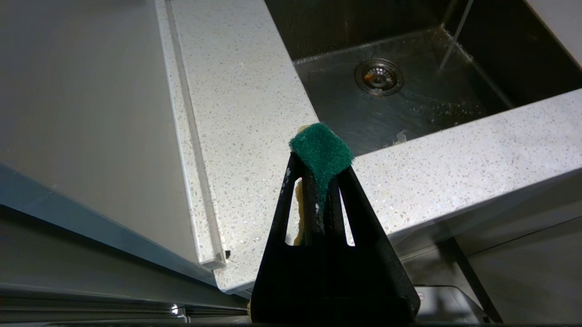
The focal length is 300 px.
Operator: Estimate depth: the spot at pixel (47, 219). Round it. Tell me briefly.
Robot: Somewhere near 12 centimeters.
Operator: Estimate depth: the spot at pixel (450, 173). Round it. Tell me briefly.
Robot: Somewhere near 35 centimeters.
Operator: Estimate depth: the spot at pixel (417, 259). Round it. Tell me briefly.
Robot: Somewhere near 113 centimeters.
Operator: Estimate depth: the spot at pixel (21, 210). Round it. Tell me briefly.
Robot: Somewhere near 11 centimeters.
